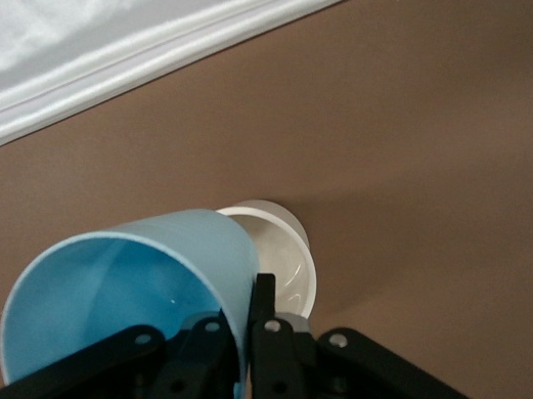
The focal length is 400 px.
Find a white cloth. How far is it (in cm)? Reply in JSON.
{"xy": [75, 5], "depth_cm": 33.8}
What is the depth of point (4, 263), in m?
0.349
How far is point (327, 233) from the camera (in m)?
0.326
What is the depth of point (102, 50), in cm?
33.2
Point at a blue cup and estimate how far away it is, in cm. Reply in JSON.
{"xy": [154, 271], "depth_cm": 19.0}
